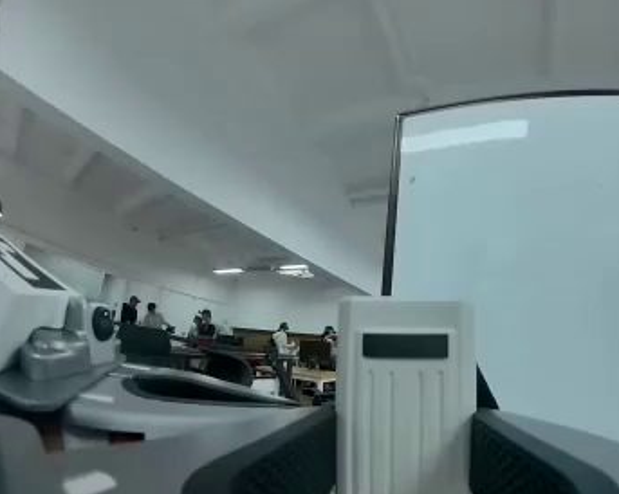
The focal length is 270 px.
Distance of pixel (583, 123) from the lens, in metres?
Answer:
0.4 meters.
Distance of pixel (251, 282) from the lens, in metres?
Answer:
6.0 meters.
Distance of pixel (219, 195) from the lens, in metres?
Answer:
2.8 meters.
